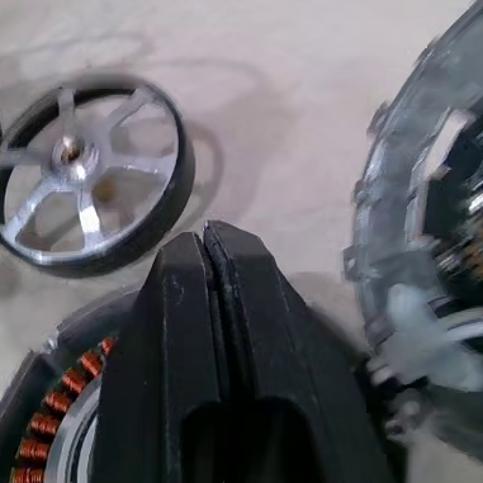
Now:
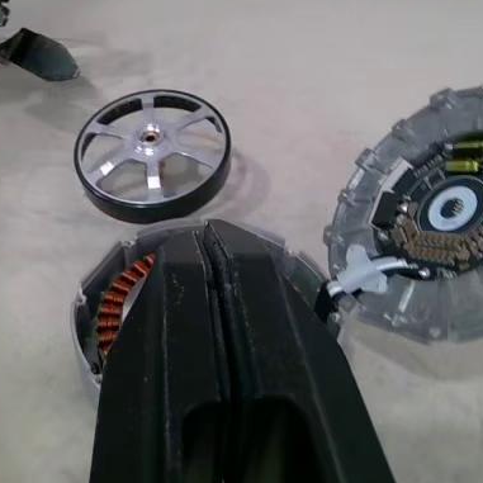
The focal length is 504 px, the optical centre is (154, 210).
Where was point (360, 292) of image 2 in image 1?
[429, 383]
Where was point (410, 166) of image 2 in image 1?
[468, 123]
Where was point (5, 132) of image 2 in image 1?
out of view
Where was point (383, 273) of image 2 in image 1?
[468, 345]
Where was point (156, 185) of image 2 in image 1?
[93, 224]
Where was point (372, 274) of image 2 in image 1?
[446, 348]
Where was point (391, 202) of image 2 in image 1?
[447, 196]
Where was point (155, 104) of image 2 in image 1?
[76, 102]
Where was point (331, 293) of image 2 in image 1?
[376, 380]
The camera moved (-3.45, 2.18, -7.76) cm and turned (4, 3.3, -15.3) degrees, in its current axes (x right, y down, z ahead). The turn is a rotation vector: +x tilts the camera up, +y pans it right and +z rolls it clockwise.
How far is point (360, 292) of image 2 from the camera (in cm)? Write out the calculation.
Match in image 1: (429, 383)
Lens distortion: small
Without the rotation = (429, 383) rotated by (-4, -3.3, 15.3) degrees = (341, 482)
Shift in y = 482 - 292 = 190 px
Pixels from centre = 482 - 210 = 272 px
Depth = (focal length * move down - pixels from centre * move ahead) / shift = (504 * 2.18 - 272 * (-7.76)) / 190 = (1098.72 - (-2110.72)) / 190 = 3209.44 / 190 = 16.9 cm
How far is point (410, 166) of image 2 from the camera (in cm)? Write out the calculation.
Match in image 1: (468, 123)
Lens distortion: small
Without the rotation = (468, 123) rotated by (-4, -3.3, 15.3) degrees = (435, 239)
Shift in y = 239 - 166 = 73 px
Pixels from centre = 239 - 210 = 29 px
Depth = (focal length * move down - pixels from centre * move ahead) / shift = (504 * 2.18 - 29 * (-7.76)) / 73 = (1098.72 - (-225.04)) / 73 = 1323.76 / 73 = 18.1 cm
